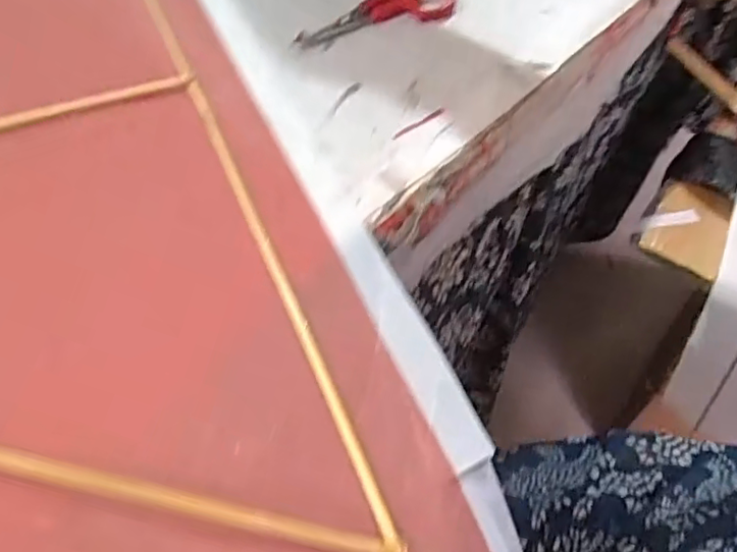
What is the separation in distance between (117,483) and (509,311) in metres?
0.484

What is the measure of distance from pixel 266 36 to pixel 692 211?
45.6 cm

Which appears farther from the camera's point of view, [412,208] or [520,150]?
[520,150]

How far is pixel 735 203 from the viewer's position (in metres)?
0.631

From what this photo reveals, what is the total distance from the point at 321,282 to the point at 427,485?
10.9 cm

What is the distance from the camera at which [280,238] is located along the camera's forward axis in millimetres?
331

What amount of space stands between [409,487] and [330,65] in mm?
277

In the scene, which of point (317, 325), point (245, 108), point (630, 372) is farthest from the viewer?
point (630, 372)

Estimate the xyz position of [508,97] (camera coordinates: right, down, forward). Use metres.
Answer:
(0.091, -0.116, 0.410)

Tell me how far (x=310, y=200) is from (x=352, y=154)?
42mm

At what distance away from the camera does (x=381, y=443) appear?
10.47 inches

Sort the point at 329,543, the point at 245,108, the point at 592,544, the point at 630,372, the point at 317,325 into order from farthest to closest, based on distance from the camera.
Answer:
the point at 630,372
the point at 592,544
the point at 245,108
the point at 317,325
the point at 329,543

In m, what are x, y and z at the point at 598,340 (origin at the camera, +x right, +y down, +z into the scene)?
(0.484, 0.136, 1.306)

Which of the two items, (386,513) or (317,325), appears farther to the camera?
(317,325)

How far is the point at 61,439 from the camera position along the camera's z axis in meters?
0.286

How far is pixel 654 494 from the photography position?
0.443 m

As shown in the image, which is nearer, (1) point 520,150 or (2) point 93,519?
(2) point 93,519

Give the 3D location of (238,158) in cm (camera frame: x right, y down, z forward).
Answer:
(-7.2, -6.6, 36.7)

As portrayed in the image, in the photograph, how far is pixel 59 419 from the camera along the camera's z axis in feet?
0.961

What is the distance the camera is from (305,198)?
0.350 m

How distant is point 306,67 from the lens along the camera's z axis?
0.416 meters

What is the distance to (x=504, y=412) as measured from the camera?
3.767ft
